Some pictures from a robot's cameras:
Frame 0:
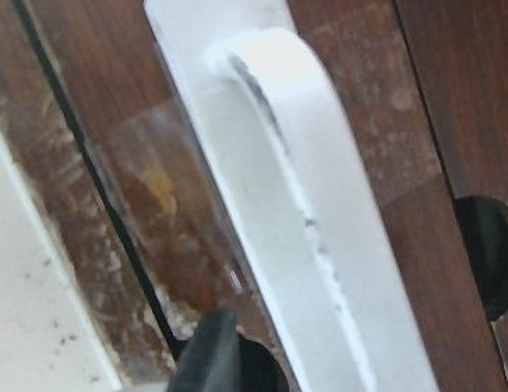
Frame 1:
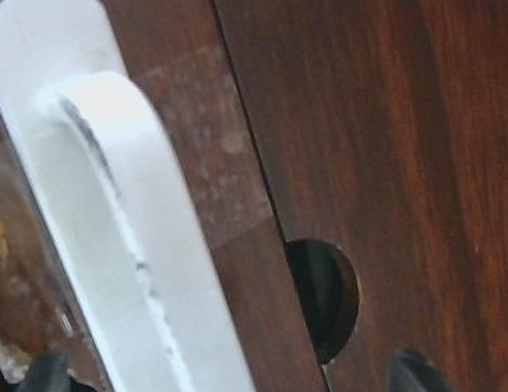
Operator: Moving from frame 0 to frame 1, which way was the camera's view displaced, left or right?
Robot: right
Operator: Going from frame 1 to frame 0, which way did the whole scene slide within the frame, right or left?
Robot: right
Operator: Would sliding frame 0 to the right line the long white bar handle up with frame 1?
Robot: no
